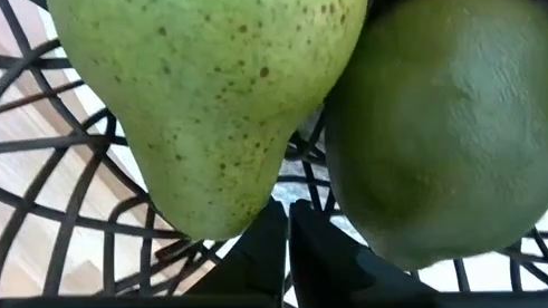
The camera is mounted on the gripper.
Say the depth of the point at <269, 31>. 6.9 centimetres.
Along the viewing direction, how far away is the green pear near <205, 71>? 7.1 centimetres.
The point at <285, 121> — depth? 8.6 centimetres.
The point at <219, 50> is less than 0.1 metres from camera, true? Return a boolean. True
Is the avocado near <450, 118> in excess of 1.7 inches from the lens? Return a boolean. True
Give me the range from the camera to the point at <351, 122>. 10.1 centimetres.
